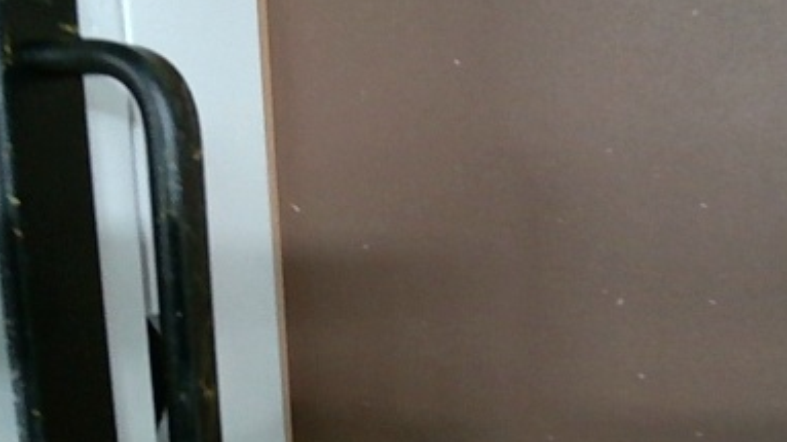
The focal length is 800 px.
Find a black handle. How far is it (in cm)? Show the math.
Position in the image: (42, 58)
Edge pixels: (13, 349), (211, 334)
Apparent size = sqrt((211 - 13)**2 + (349 - 334)**2) = 199 px
Real size ~ 3.8 cm
Distance = focal length * real size / apparent size = 800 * 3.8 / 199 = 15.3 cm
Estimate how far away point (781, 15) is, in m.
0.271
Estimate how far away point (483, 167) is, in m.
0.301
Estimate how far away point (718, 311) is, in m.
0.291
